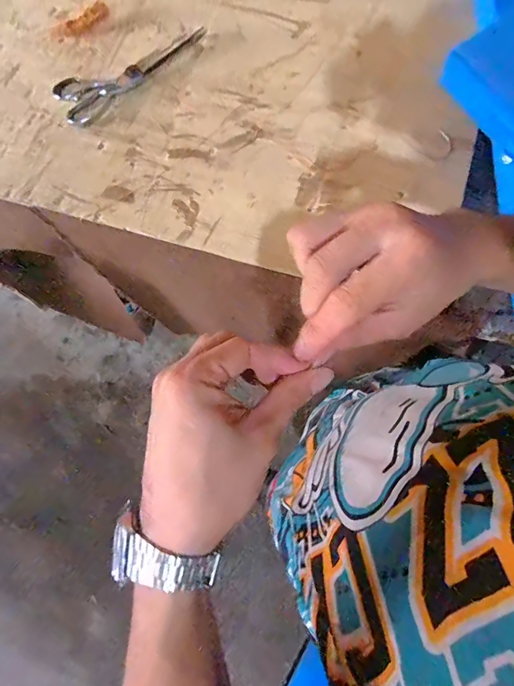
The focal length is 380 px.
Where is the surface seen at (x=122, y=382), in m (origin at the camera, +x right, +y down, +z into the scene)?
(-0.498, 0.145, 1.402)

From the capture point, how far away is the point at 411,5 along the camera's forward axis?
23.40 inches

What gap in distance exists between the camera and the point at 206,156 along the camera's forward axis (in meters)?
0.560

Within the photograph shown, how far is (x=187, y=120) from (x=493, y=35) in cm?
39.6

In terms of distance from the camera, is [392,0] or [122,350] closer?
[392,0]

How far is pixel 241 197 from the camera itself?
0.547 metres

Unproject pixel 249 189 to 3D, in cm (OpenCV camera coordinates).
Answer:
(-1.0, -22.2, 54.8)

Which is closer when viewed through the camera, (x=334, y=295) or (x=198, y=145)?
(x=334, y=295)

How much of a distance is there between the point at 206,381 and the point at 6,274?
123.9 centimetres

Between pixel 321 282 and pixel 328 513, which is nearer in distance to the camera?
pixel 321 282

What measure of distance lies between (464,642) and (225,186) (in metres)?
0.541

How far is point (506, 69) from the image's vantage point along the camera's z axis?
430mm

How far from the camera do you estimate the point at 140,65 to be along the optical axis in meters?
0.577

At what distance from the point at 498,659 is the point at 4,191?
709 millimetres

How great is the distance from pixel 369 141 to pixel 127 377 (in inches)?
44.91

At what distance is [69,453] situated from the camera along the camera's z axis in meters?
1.560

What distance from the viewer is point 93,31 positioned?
0.602 metres

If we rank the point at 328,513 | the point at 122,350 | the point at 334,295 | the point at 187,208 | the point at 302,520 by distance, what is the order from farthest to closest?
1. the point at 122,350
2. the point at 187,208
3. the point at 302,520
4. the point at 328,513
5. the point at 334,295

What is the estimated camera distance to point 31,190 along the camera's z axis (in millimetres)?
556

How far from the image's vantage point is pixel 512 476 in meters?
0.207

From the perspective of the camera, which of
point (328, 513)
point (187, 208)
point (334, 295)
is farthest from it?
point (187, 208)

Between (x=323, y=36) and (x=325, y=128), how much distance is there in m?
0.163

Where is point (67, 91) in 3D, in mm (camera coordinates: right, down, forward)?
(-285, -379, 570)
